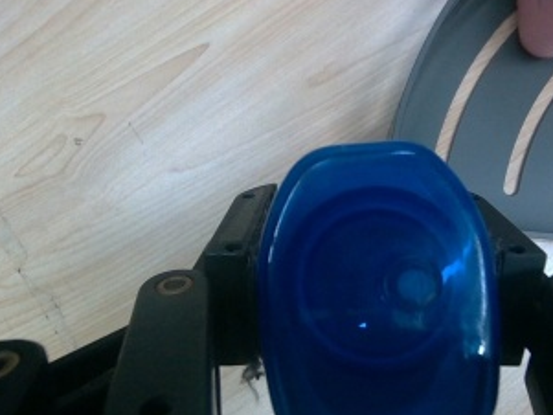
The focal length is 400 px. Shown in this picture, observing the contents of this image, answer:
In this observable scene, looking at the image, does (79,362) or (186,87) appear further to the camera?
(186,87)

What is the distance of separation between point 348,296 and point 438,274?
0.02 meters

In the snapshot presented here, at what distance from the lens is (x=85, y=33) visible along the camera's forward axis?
9.56 inches

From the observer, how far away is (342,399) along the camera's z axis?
7.0cm

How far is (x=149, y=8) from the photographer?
0.783 ft

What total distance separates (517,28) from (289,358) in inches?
8.80

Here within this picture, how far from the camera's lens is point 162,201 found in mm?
230

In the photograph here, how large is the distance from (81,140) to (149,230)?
0.07 m

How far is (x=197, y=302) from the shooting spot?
0.233 feet

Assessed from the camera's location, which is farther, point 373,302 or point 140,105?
point 140,105

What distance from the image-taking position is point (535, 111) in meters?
0.20

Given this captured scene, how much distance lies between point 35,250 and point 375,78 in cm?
21.5

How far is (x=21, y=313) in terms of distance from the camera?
0.24m

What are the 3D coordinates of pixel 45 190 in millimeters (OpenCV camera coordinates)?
(-131, -10, 240)

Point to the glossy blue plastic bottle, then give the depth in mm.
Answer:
[377,289], 71 mm

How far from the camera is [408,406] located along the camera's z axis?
0.222 ft

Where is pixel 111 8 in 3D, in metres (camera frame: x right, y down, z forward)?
(-0.096, -0.117, 0.242)

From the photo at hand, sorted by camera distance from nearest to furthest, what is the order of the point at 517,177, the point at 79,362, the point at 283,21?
the point at 79,362
the point at 517,177
the point at 283,21
